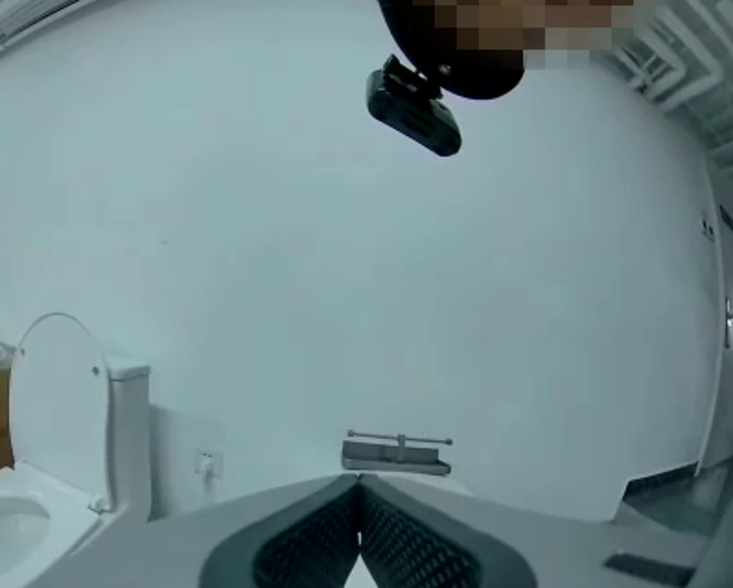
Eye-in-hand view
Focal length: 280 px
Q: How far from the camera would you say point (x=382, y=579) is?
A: 7.0 centimeters.
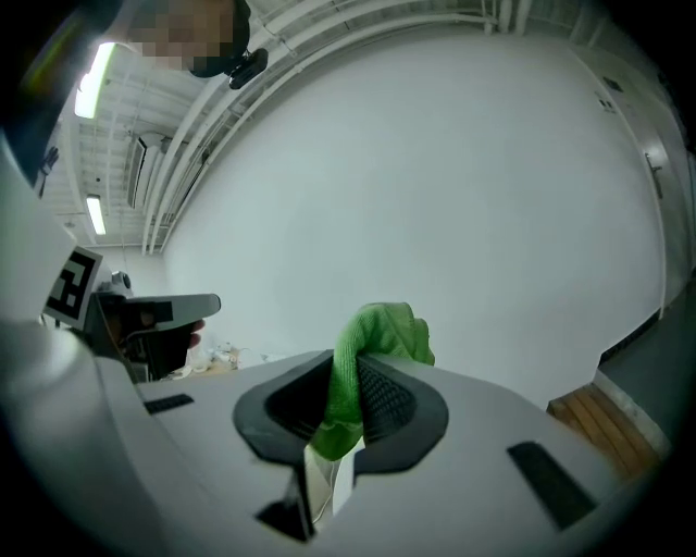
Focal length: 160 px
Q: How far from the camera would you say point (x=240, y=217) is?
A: 110.0 centimeters.
